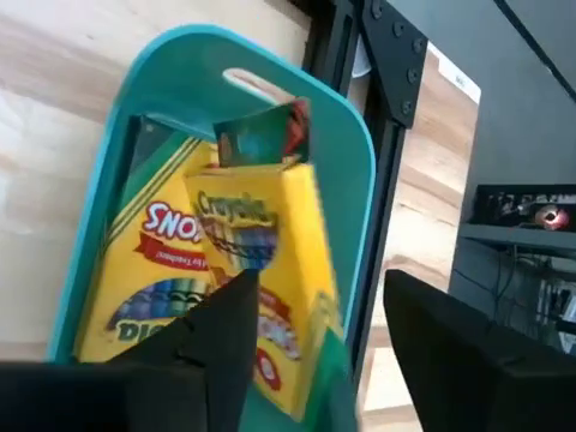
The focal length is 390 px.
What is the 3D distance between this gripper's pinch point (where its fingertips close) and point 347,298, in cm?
6.0

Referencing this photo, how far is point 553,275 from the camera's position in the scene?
7.062 feet

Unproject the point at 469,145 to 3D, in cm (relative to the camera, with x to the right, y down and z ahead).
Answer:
(15.6, -6.0, 33.6)

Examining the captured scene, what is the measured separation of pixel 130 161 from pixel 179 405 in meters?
0.120

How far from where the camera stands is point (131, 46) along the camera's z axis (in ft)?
0.529

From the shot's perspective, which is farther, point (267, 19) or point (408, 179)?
point (408, 179)

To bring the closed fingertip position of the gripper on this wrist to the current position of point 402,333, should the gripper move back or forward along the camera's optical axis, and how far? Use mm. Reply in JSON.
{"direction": "back", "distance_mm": 17}

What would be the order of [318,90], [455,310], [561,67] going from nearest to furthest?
[455,310] → [318,90] → [561,67]

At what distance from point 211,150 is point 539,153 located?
2720mm

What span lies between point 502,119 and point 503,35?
1.411ft

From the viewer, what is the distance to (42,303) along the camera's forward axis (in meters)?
0.146

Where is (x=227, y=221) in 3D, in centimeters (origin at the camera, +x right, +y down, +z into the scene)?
(-2.2, 0.2, 14.3)

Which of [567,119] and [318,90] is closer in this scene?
[318,90]

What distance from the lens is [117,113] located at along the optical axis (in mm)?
117

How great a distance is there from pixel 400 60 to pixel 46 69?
0.602ft

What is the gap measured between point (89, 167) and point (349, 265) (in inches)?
4.46

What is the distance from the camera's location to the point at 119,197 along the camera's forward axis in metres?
0.149

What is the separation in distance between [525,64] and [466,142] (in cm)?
233.6

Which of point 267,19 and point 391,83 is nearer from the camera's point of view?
point 267,19

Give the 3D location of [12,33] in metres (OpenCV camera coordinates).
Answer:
(-0.097, -0.064, 0.136)

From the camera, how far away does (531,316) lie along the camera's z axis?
6.715ft

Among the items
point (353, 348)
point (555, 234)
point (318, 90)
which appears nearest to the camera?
point (318, 90)

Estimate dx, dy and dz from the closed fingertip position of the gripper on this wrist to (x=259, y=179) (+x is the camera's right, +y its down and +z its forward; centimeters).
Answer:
(-1.8, -3.0, 1.0)

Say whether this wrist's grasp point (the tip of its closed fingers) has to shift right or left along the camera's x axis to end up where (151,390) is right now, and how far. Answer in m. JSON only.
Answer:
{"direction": "left", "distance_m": 0.025}

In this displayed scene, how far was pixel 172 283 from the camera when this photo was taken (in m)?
0.162

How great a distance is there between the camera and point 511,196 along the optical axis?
183.4 cm

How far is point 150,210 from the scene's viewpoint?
6.13 inches
